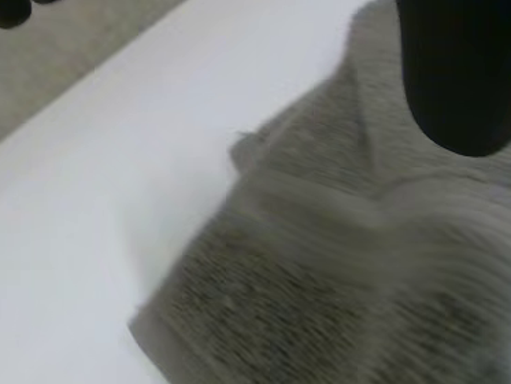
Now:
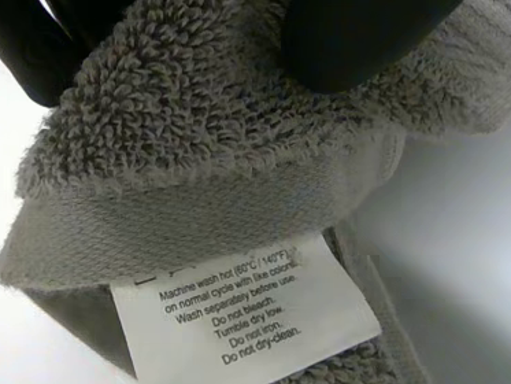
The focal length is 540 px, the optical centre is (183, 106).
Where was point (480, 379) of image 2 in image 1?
out of view
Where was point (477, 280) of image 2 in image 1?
out of view
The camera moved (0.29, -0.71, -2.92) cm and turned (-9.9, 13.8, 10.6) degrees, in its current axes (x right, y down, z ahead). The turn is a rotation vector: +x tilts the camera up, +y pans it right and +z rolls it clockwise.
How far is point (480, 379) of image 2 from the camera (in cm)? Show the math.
In image 1: out of view, so can't triangulate
Depth by eye ≈ 14.4 cm
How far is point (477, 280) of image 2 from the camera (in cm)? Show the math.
In image 1: out of view, so can't triangulate
Depth by eye ≈ 15.7 cm
